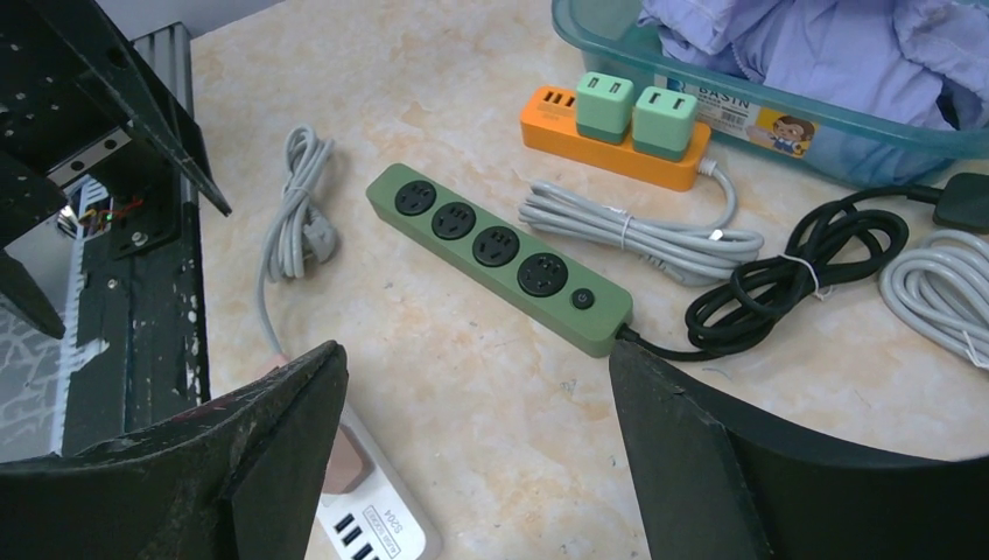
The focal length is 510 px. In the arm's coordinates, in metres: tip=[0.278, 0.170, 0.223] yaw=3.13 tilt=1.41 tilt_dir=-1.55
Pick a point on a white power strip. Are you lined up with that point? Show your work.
White power strip: pixel (379, 527)
Spot straight below the gripper: (538, 480)
Offset right in the image ~ -0.095 m
Offset up in the image ~ -0.030 m
Image right, in the arm's axes = (cos(yaw), sin(yaw)) = (cos(3.13), sin(3.13)) = (-1.000, 0.012)
Image up, in the arm's axes = (-sin(yaw), cos(yaw)) = (-0.012, -1.000)
Move = offset right * image right + offset up * image up = -0.095 * (-1.000, 0.012) + (-0.030) * (-0.012, -1.000) = (0.095, 0.029) m
Target = tip + move = (0.278, 0.170) + (0.095, 0.029) = (0.373, 0.199) m
Distance to move = sqrt(0.095**2 + 0.029**2) = 0.099 m
Lined up (within 0.02 m)? 0.099 >= 0.02, so no
